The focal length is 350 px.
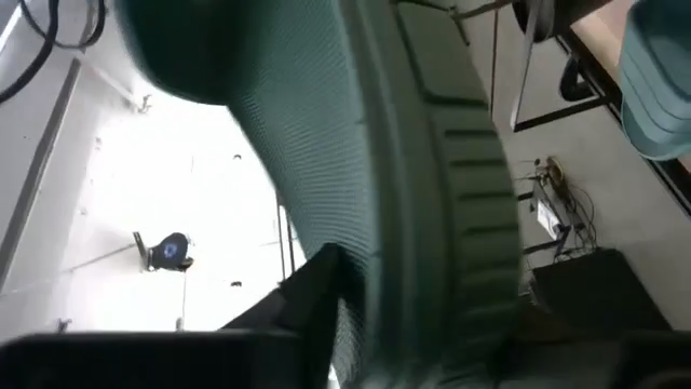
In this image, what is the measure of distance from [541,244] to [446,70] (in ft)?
11.609

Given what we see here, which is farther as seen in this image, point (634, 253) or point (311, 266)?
point (634, 253)

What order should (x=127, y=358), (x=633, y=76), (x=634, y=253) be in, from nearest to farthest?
1. (x=127, y=358)
2. (x=633, y=76)
3. (x=634, y=253)

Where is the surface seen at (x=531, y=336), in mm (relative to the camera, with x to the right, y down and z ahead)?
(29, 22, 56)

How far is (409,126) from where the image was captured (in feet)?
0.221

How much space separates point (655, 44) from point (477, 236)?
0.304 metres

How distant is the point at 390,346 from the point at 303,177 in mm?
75

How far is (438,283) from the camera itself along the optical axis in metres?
0.063

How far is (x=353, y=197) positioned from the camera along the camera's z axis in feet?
0.303

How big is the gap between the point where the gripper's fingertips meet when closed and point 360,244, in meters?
0.024

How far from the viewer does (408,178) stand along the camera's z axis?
0.066m

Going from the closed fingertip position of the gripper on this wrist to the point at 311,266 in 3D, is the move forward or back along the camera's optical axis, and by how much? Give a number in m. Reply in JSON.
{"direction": "back", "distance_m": 0.023}

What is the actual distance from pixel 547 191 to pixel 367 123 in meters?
3.420

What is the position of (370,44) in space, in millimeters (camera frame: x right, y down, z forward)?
(4, -31, 71)

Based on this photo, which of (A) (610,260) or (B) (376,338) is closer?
(B) (376,338)

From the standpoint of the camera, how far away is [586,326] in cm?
216.5

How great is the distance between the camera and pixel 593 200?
2528mm

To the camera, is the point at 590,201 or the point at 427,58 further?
the point at 590,201

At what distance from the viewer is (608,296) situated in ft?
7.223

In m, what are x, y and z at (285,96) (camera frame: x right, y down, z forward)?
(-0.023, -0.038, 0.129)

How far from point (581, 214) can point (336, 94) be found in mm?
3182

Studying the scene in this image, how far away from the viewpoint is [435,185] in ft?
0.217

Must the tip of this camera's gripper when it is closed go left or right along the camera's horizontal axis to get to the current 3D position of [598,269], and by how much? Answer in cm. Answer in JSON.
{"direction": "right", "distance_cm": 164.5}

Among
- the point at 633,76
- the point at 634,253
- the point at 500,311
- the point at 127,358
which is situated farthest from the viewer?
the point at 634,253

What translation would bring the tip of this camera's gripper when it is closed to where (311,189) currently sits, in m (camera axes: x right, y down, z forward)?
(-0.023, -0.022, 0.015)

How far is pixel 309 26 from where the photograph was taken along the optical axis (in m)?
0.098
